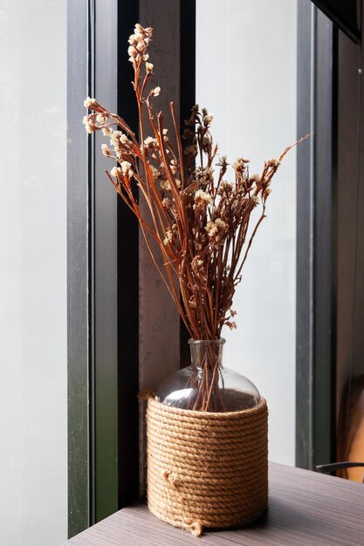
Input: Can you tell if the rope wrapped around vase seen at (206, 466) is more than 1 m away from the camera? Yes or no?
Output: no
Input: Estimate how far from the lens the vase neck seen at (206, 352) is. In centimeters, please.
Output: roughly 78.8 cm
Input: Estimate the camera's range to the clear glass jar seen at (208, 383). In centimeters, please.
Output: roughly 78.0 cm
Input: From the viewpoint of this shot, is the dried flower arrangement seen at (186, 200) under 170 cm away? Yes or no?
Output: yes
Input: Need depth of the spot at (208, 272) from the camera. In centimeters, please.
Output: roughly 78.1 cm
